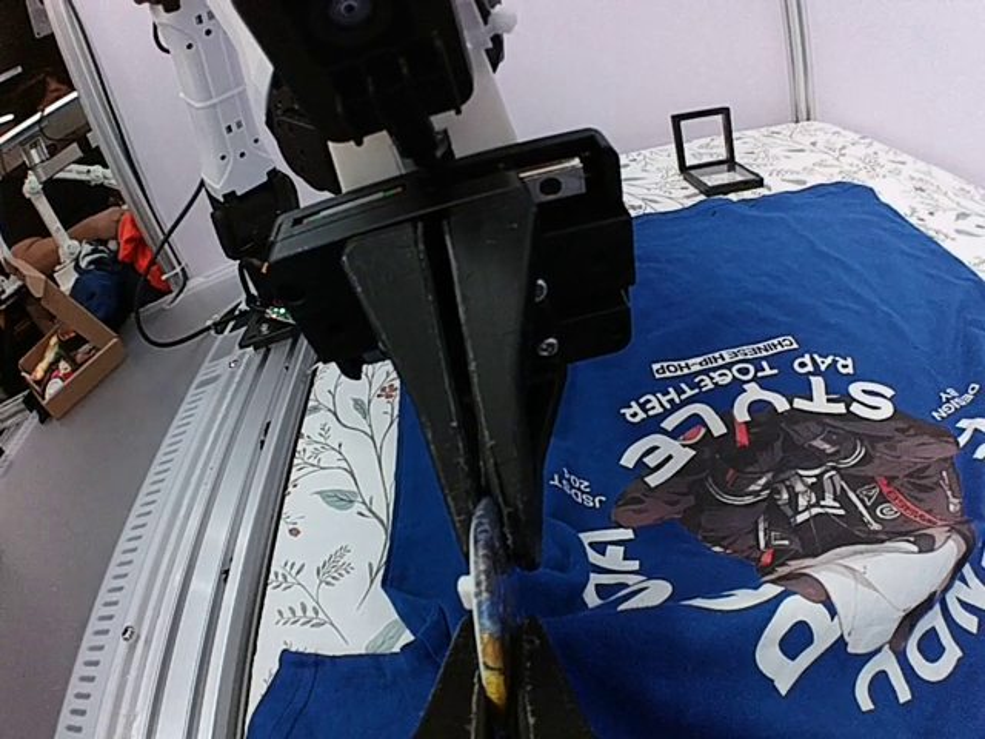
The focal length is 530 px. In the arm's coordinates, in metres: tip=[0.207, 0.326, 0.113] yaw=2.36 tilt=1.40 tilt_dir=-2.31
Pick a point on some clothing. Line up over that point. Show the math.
Clothing: at (761, 570)
Spot straight below the gripper: (501, 635)
Gap right in the picture ≈ 0.084 m
Gap up in the picture ≈ 0.056 m
Picture right, in the arm's axes = (cos(yaw), sin(yaw)) = (cos(2.36), sin(2.36)) = (-0.710, 0.704)
Picture up, in the arm's axes = (-sin(yaw), cos(yaw)) = (-0.704, -0.710)
Move = gap right × picture right + gap up × picture up = 0.084 × (-0.710, 0.704) + 0.056 × (-0.704, -0.710) = (-0.099, 0.019) m
Target = tip + move = (0.207, 0.326) + (-0.099, 0.019) = (0.108, 0.345) m
Distance to move = √((-0.099)² + 0.019²) = 0.101 m
Lined up already (within 0.02 m)? 0.101 ≥ 0.02, so no
